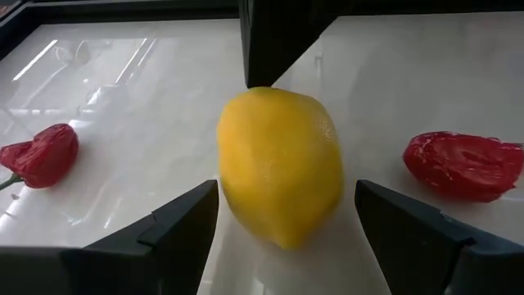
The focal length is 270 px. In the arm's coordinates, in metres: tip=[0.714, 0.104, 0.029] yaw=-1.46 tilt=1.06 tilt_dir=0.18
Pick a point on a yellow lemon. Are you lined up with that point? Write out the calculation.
Yellow lemon: at (278, 164)
Where the gripper would land, going straight down: (288, 196)
Gap right in the image ≈ -0.002 m
Gap up in the image ≈ -0.003 m
Image right, in the arm's axes = (cos(yaw), sin(yaw)) = (cos(-1.46), sin(-1.46)) = (0.111, -0.994)
Image up, in the arm's axes = (-sin(yaw), cos(yaw)) = (0.994, 0.111)
Move = gap right · image right + gap up · image up = -0.002 · (0.111, -0.994) + (-0.003) · (0.994, 0.111) = (-0.003, 0.002) m
New position = tip + move = (0.714, 0.104) + (-0.003, 0.002) = (0.711, 0.106) m
Distance to move = √((-0.003)² + 0.002²) = 0.004 m
Lined up (within 0.02 m)? 0.004 < 0.02, so yes
